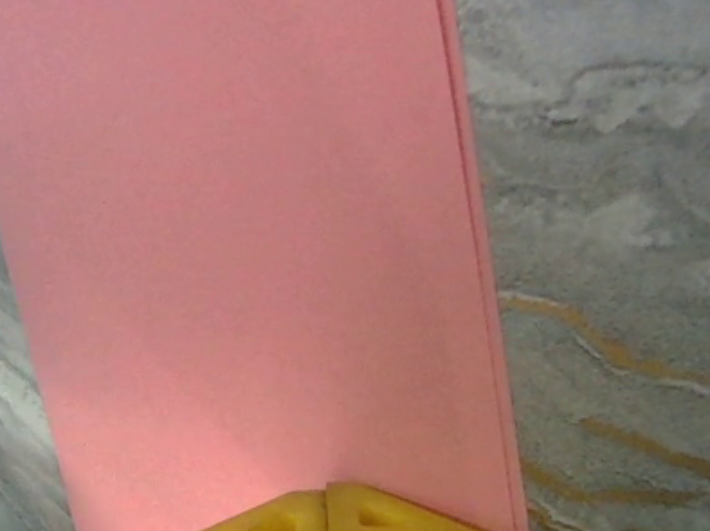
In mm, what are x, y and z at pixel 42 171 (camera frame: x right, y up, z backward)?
(-55, 17, -121)

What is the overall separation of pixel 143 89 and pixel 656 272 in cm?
7.2

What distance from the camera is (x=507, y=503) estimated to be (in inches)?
3.08

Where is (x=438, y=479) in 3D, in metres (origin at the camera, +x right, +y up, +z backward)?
(0.010, -0.025, -0.083)

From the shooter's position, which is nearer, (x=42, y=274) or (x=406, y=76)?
(x=406, y=76)

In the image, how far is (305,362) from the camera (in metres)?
0.091

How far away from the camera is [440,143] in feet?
0.239

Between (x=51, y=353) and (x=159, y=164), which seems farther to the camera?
(x=51, y=353)

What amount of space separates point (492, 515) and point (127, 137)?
0.239 feet

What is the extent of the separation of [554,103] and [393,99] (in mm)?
17

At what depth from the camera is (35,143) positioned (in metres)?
0.121

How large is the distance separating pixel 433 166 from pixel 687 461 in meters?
0.037

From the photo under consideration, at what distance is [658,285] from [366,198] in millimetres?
32

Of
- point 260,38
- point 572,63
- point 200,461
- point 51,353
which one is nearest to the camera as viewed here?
point 572,63

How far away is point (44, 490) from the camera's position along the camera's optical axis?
0.494 feet

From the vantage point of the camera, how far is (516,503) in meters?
0.078

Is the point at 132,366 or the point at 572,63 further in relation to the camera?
the point at 132,366

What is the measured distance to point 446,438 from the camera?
8.1 centimetres

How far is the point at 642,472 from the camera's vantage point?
0.225ft

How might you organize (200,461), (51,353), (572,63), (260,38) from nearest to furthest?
(572,63) → (260,38) → (200,461) → (51,353)

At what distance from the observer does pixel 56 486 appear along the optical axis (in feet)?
0.481

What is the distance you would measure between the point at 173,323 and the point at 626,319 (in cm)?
6.7

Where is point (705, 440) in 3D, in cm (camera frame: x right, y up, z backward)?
(3.1, -1.6, -6.4)
